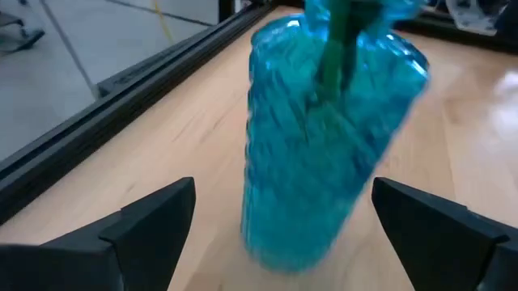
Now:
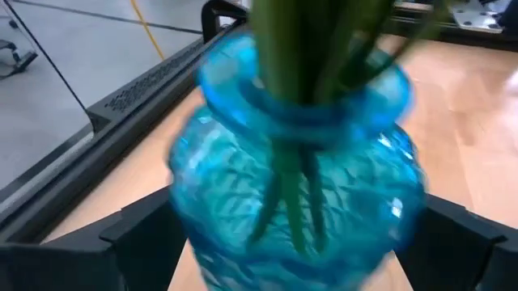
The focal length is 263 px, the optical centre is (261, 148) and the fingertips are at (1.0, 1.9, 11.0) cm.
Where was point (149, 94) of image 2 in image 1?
[162, 63]
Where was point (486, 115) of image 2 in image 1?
[473, 102]
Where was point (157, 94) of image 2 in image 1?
[170, 63]
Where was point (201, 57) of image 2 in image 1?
[218, 32]
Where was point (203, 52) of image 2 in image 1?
[219, 28]
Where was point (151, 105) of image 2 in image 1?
[164, 72]
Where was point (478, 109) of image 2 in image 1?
[468, 98]
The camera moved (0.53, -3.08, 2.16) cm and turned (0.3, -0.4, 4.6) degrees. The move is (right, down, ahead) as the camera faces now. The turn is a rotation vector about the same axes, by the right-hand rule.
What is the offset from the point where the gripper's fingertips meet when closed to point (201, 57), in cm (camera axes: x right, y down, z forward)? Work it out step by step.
Same point in image 1: (218, 32)
Lens distortion: small
Corrected for the turn = (218, 32) rotated by (-0.3, 0.4, -4.6) degrees = (211, 38)
Shift in y = 38 - 57 = -19 px
Pixels from centre = 38 - 148 = -110 px
Depth = (focal length * move down - pixels from centre * move ahead) / shift = (263 * (-3.08) - (-110) * 2.16) / (-19) = (-810.04 - (-237.6)) / (-19) = -572.44 / (-19) = 30.1 cm
Right of the camera = (x - centre x) * depth / focal length = (201 - 261) * 30.1 / 263 = -6.9 cm
Down from the camera = (y - centre y) * depth / focal length = (57 - 148) * 30.1 / 263 = -10.4 cm
From the fingertips = (right, down, depth) - fingertips = (-6.9, -10.4, 30.1) - (1.0, 1.9, 11.0) = (-7.9, -12.3, 19.1) cm
Between the fingers? no
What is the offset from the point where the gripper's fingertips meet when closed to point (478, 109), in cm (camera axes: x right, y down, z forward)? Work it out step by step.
Same point in image 1: (468, 98)
Lens distortion: small
Corrected for the turn = (468, 98) rotated by (-0.3, 0.4, -4.6) degrees = (466, 83)
Shift in y = 83 - 109 = -26 px
Pixels from centre = 83 - 148 = -65 px
Depth = (focal length * move down - pixels from centre * move ahead) / shift = (263 * (-3.08) - (-65) * 2.16) / (-26) = (-810.04 - (-140.4)) / (-26) = -669.64 / (-26) = 25.8 cm
Right of the camera ~ 21.6 cm
Down from the camera ~ -3.9 cm
From the fingertips = (right, down, depth) - fingertips = (21.6, -3.9, 25.8) - (1.0, 1.9, 11.0) = (20.6, -5.8, 14.8) cm
Between the fingers? no
